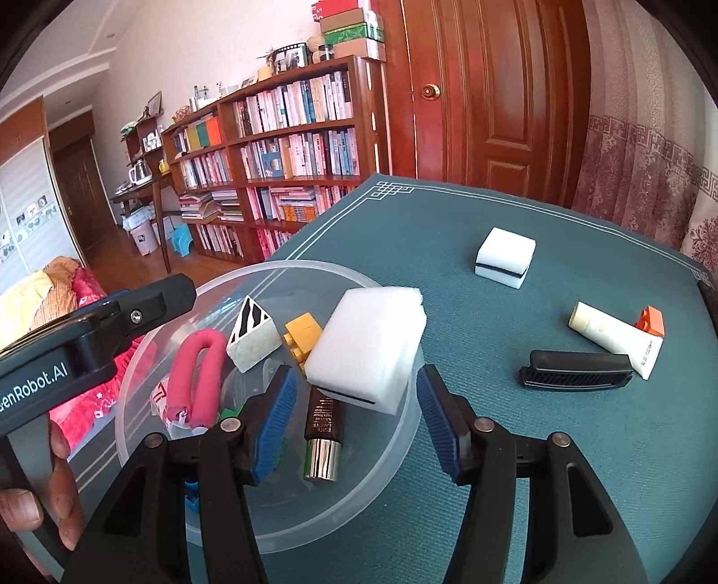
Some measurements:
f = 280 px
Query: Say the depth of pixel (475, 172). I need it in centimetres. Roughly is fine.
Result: Approx. 94 cm.
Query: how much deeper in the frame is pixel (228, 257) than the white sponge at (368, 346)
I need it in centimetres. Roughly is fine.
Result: Approx. 172 cm.
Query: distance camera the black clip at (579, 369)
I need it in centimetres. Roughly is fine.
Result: Approx. 13 cm.
